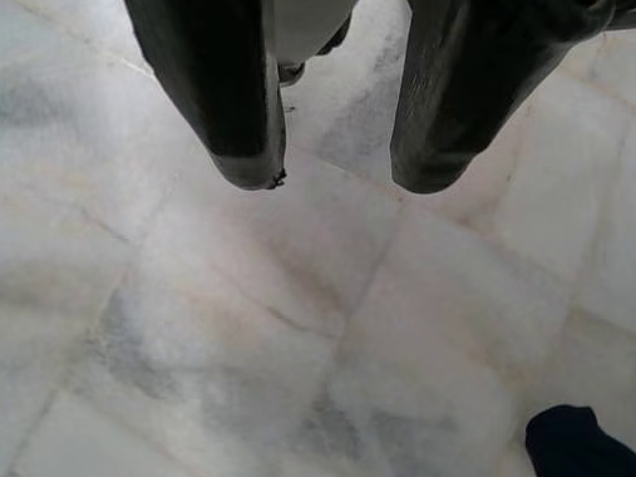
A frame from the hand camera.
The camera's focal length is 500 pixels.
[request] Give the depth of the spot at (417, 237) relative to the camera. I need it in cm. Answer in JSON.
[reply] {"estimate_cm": 65.4}
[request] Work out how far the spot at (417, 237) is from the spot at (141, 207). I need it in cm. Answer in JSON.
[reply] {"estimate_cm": 35.1}
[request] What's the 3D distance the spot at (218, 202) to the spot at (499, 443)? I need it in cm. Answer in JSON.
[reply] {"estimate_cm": 49.5}
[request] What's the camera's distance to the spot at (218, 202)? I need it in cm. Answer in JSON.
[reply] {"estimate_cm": 62.4}
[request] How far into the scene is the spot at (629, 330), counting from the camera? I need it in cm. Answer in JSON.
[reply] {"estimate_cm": 69.5}
